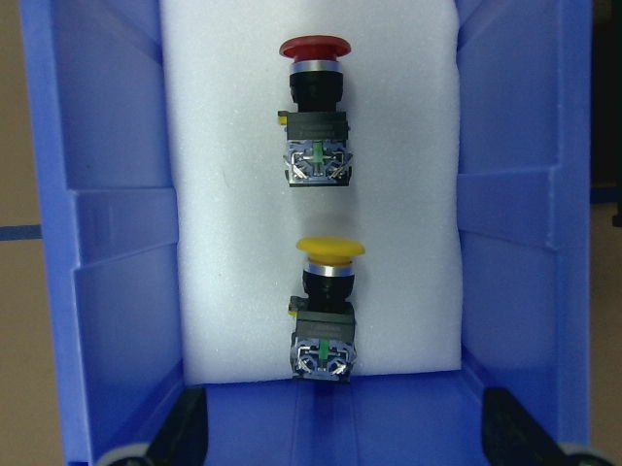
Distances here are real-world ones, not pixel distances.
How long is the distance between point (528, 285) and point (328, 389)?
134mm

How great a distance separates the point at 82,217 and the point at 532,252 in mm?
178

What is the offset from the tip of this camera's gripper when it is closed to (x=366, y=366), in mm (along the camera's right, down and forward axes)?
(20, 23, 117)

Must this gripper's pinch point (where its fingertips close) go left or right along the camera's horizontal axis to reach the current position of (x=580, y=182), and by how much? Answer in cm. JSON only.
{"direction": "right", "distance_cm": 8.3}

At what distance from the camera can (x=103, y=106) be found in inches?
7.76

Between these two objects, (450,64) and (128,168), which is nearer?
(128,168)

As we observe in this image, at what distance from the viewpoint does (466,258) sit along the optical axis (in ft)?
0.861

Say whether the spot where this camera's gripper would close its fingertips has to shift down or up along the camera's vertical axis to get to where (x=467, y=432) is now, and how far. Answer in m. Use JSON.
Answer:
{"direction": "down", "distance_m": 0.039}

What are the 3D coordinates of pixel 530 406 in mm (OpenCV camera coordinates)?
(91, 72, 190)

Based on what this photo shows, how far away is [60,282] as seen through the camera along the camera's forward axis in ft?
0.555

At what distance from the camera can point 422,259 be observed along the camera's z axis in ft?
0.895

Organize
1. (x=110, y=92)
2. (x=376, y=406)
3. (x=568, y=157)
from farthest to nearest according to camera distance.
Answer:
(x=376, y=406), (x=110, y=92), (x=568, y=157)

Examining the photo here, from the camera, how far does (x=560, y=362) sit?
0.548 ft

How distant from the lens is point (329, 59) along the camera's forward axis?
0.237 m

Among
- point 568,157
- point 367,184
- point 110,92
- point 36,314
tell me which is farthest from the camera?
point 36,314

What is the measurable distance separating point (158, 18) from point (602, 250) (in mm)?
316

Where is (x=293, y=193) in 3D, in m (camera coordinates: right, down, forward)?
(-0.012, -0.025, 0.271)

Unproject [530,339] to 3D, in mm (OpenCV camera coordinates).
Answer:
(90, 44, 188)

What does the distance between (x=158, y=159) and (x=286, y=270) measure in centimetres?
9.8

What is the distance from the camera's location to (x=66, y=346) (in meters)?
0.171

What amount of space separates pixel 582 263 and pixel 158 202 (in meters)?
0.202

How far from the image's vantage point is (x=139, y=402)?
0.712 feet

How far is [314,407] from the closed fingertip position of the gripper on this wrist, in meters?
0.099

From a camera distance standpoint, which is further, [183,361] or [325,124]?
[183,361]

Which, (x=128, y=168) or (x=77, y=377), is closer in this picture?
(x=77, y=377)

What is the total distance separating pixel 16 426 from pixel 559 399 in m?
0.347

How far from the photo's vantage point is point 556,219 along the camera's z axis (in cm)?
16.3
